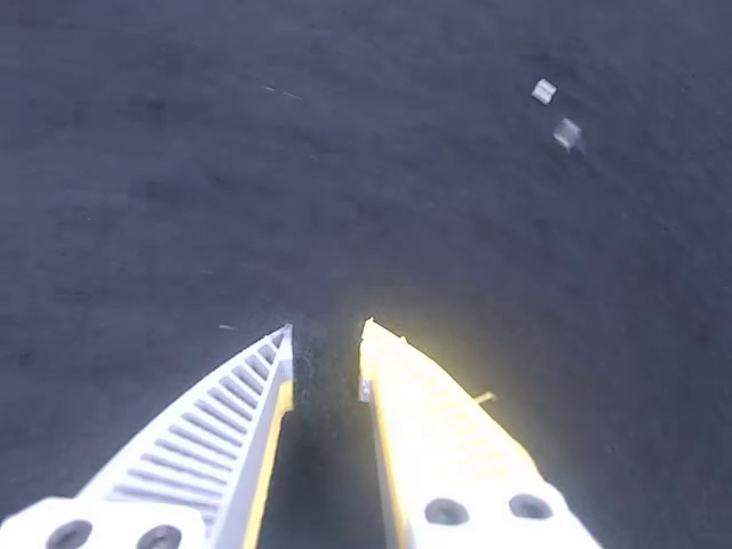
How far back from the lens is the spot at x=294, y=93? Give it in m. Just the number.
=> 0.158
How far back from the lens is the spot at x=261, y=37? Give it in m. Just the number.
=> 0.158
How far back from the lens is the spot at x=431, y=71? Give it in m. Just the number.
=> 0.169
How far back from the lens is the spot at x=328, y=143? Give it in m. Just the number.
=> 0.158
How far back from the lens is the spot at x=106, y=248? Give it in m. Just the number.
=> 0.141
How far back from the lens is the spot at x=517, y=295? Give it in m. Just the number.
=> 0.167
